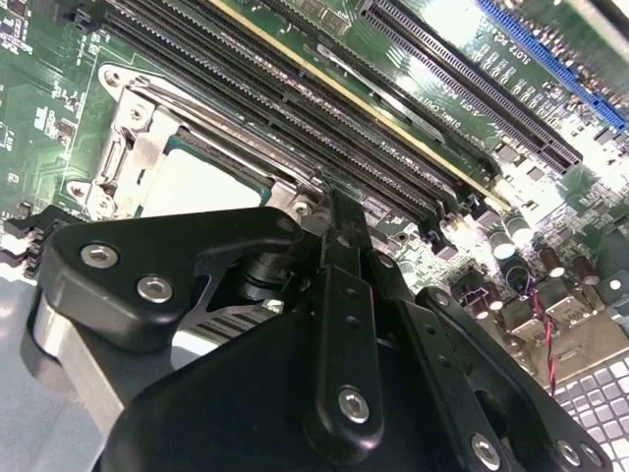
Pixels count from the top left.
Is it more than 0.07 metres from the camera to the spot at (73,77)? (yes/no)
Yes
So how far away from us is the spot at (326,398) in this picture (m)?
Roughly 0.062 metres
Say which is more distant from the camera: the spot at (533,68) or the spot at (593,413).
The spot at (593,413)
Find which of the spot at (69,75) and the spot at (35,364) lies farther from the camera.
The spot at (69,75)
